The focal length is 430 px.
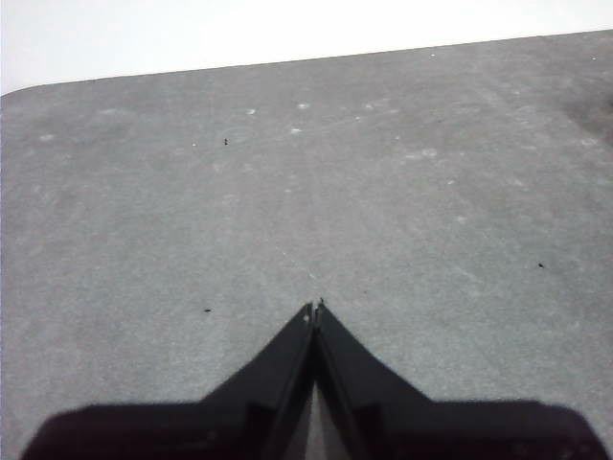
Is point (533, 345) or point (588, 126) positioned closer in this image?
point (533, 345)

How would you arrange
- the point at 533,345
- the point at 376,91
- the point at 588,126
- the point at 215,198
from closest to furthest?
the point at 533,345, the point at 215,198, the point at 588,126, the point at 376,91

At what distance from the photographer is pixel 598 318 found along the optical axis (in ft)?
0.82

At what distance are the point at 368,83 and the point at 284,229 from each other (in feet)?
1.07

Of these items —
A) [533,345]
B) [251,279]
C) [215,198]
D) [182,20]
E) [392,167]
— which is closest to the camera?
[533,345]

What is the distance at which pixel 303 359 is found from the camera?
0.10 m

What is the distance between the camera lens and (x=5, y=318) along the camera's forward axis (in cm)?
27.7

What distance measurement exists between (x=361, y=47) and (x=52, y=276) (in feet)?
1.82

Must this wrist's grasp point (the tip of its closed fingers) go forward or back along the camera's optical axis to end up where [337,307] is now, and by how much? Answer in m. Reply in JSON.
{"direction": "forward", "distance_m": 0.135}

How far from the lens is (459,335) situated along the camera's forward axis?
245 millimetres

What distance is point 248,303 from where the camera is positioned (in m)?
0.28

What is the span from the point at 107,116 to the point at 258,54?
0.25m

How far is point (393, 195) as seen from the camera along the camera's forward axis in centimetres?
36.3

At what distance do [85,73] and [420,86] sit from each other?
0.48m

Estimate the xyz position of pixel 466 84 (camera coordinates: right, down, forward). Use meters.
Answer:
(0.194, -0.185, 0.553)

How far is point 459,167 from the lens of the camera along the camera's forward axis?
0.39m

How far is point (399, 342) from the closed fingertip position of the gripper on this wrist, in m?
0.13

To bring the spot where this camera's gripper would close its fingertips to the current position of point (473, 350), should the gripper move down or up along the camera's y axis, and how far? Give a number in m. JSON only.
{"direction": "down", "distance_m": 0.038}

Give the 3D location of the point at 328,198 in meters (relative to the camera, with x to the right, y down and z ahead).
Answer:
(0.012, -0.027, 0.365)

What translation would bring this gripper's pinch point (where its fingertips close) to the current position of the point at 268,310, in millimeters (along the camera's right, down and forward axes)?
(-28, 23, 136)

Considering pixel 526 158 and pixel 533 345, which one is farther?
pixel 526 158

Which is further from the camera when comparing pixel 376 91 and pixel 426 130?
pixel 376 91

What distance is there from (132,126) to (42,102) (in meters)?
0.18

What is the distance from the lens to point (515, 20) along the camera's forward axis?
68.7 centimetres

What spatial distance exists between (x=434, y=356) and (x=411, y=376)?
18 millimetres

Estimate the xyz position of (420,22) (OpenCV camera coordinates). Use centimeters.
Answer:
(16.3, -31.9, 67.0)

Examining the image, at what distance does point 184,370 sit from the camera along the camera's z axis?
0.782 ft
